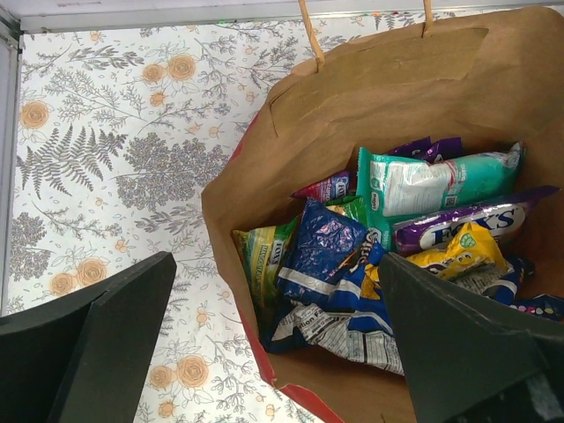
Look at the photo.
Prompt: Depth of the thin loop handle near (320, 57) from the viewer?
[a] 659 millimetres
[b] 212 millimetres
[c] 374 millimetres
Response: [b]

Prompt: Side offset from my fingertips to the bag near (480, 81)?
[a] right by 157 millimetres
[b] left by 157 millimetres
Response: [a]

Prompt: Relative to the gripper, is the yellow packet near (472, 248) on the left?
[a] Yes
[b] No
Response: [b]

